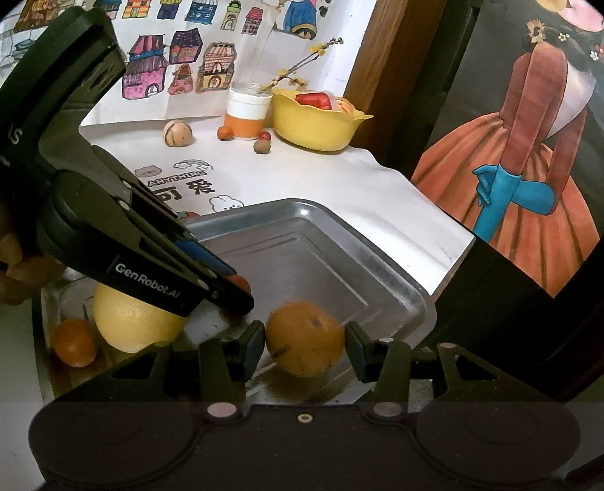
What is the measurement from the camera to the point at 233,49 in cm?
41.1

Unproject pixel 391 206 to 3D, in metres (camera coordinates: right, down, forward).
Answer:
(0.146, -0.090, 0.457)

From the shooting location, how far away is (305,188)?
0.413m

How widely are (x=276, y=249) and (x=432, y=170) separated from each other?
678mm

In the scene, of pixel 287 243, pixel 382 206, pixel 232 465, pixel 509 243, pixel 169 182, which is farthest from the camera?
pixel 509 243

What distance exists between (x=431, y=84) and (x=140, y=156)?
2.514 ft

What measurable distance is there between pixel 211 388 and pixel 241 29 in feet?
1.889

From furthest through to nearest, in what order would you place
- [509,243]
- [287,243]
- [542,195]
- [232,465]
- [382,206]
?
[509,243] → [542,195] → [382,206] → [287,243] → [232,465]

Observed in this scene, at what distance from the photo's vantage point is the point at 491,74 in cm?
51.4

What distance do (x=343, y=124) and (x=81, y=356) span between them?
528 millimetres

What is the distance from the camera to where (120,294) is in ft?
0.436

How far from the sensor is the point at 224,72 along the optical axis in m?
0.435

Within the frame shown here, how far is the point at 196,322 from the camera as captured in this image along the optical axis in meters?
0.193

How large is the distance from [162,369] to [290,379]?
0.122 meters

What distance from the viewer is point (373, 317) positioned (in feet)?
0.779

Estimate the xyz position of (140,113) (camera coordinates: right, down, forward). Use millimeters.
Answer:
(-276, -246, 367)

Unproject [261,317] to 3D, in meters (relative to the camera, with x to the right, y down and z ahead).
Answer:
(-0.034, 0.044, 0.213)

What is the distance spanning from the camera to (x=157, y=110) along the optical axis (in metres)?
0.387

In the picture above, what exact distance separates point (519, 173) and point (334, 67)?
0.574 m

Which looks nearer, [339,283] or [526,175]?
[339,283]

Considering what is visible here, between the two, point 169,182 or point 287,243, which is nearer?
point 287,243

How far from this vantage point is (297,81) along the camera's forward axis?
0.475m

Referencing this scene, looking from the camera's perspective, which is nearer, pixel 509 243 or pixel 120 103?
pixel 120 103
